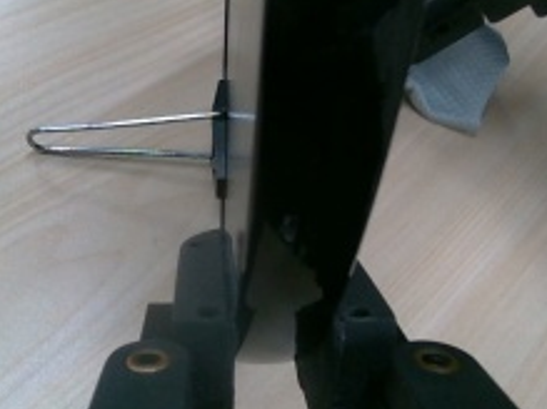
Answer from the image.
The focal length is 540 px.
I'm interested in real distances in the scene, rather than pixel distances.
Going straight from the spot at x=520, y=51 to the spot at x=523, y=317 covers 16 cm.
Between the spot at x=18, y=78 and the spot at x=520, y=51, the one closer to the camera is the spot at x=18, y=78.
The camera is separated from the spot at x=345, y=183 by 6 cm.
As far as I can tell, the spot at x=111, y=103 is 22 cm from the camera.
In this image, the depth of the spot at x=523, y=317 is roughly 23 cm.
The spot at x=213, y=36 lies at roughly 26 cm from the camera.
